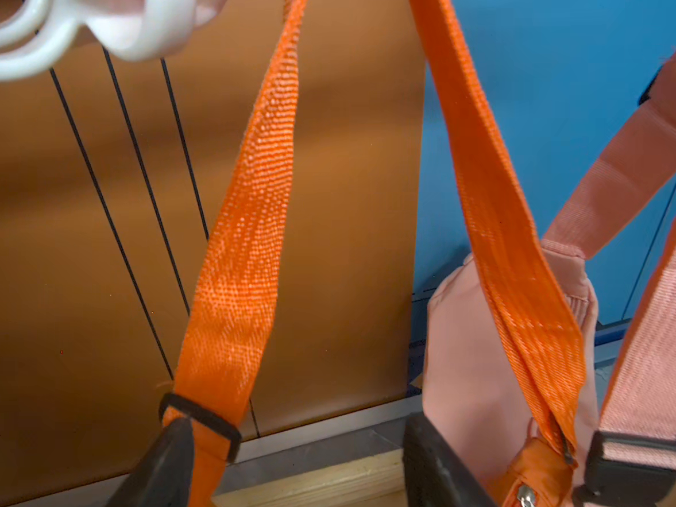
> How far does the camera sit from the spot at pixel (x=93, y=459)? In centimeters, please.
44.5
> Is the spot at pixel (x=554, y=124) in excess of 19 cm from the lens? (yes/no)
yes
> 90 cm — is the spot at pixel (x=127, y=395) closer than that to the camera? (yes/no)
yes
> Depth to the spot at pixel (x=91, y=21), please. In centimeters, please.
7.1
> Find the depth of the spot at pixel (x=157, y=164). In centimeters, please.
28.7
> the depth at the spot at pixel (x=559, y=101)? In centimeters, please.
37.3
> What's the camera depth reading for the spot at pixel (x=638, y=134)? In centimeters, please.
23.4
